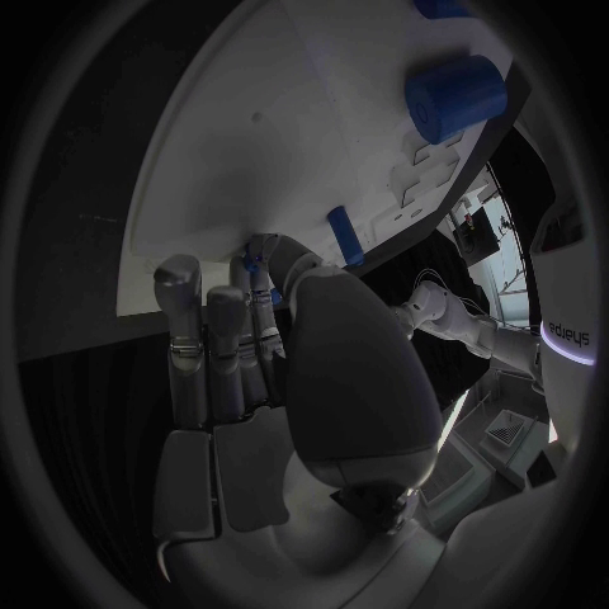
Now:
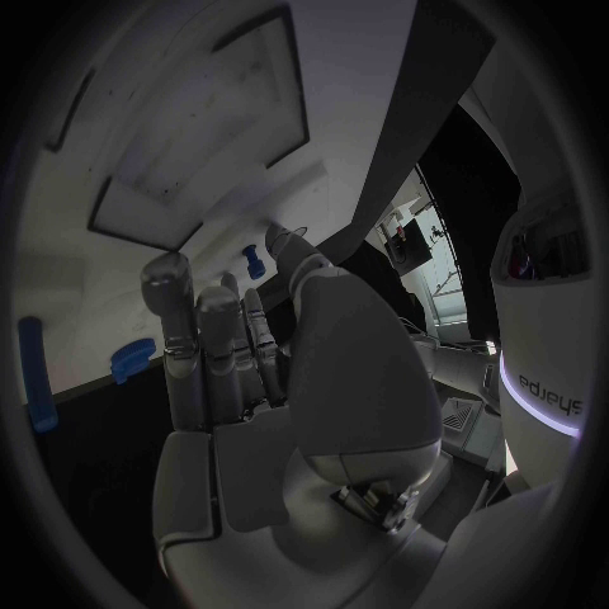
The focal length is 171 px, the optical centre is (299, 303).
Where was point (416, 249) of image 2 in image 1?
[484, 239]
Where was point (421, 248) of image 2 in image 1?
[489, 238]
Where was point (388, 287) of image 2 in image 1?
[456, 275]
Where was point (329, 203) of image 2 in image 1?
[434, 197]
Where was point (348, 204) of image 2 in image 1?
[440, 198]
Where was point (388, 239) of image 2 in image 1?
[457, 226]
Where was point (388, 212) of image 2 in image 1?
[457, 199]
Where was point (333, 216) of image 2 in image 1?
[432, 204]
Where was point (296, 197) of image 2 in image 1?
[426, 194]
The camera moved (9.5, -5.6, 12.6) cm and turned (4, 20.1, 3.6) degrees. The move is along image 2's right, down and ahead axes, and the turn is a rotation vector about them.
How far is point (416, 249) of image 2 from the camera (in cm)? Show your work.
Same point in image 1: (484, 239)
Lens distortion: too large to triangulate
Depth ≈ 145.4 cm
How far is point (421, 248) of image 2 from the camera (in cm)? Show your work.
Same point in image 1: (489, 238)
Lens distortion: too large to triangulate
Depth ≈ 141.0 cm
